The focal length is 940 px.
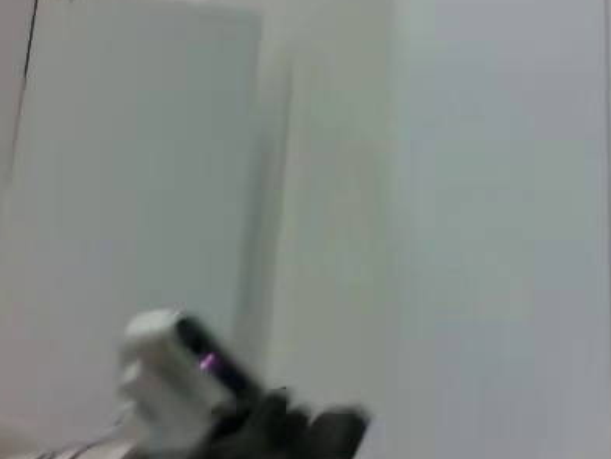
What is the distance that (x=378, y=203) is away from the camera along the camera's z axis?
3.505 feet

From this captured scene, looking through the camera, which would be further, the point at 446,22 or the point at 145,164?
the point at 145,164

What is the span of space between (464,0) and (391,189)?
21.8 cm

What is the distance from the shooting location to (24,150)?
136.6 cm

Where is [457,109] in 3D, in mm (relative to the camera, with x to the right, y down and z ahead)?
(155, -122, 950)

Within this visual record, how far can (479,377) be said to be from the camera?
855 millimetres

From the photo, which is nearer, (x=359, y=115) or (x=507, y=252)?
(x=507, y=252)

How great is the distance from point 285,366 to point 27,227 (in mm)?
434

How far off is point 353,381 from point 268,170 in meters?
0.423

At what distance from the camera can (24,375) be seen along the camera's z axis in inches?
54.31

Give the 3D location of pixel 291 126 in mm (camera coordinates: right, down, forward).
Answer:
(-20, -145, 1322)

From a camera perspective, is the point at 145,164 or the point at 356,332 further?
the point at 145,164

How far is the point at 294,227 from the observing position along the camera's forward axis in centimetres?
126.5

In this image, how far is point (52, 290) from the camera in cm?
136.8

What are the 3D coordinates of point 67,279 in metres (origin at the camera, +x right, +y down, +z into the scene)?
(-0.339, 0.071, 1.367)

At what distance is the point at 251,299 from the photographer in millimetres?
1370

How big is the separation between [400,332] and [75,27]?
0.714 metres

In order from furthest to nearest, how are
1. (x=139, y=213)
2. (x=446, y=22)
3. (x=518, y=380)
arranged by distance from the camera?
(x=139, y=213) → (x=446, y=22) → (x=518, y=380)

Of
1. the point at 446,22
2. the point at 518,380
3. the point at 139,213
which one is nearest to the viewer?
the point at 518,380

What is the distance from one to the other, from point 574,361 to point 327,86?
599 millimetres

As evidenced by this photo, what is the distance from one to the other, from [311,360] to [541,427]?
0.433 metres

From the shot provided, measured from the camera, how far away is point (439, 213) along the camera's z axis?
0.952m

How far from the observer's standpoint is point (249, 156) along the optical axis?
1.400 meters
